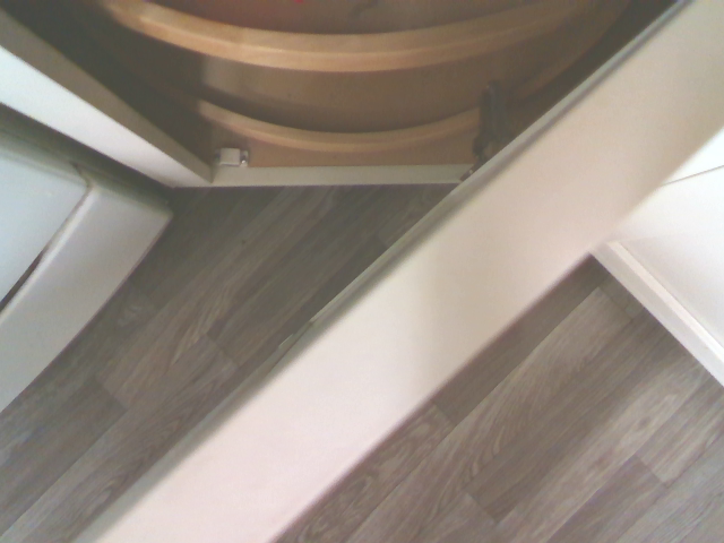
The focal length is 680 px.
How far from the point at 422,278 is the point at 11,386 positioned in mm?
757

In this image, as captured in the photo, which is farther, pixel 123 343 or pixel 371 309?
pixel 123 343

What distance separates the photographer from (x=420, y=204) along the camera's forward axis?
89.8 cm

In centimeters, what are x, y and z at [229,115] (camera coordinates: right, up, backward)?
(-14.6, 16.3, -74.8)

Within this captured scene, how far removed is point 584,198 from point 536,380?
0.819m

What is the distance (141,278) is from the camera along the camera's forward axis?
889mm

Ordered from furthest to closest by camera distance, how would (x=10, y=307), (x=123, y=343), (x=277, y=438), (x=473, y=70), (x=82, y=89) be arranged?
1. (x=123, y=343)
2. (x=473, y=70)
3. (x=10, y=307)
4. (x=82, y=89)
5. (x=277, y=438)

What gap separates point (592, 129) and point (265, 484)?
81 mm

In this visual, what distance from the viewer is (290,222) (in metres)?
0.894

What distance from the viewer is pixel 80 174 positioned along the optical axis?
0.589 meters

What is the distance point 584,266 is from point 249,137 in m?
0.456

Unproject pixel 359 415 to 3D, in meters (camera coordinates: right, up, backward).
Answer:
(-0.001, -0.025, -0.115)

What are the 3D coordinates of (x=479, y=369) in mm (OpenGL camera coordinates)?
(151, -135, -896)

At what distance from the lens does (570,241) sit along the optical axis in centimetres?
11.6

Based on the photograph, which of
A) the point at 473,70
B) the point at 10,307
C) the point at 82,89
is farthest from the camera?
the point at 473,70

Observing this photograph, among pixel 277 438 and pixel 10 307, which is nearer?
pixel 277 438

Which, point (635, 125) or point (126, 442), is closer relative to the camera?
point (635, 125)

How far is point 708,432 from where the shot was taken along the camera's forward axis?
0.902 meters

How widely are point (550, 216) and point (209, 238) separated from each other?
809mm

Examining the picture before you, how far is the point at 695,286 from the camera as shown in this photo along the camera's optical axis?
0.688 metres

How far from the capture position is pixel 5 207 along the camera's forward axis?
496 mm

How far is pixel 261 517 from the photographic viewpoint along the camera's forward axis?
0.377 feet

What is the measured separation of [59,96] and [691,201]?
0.461 metres
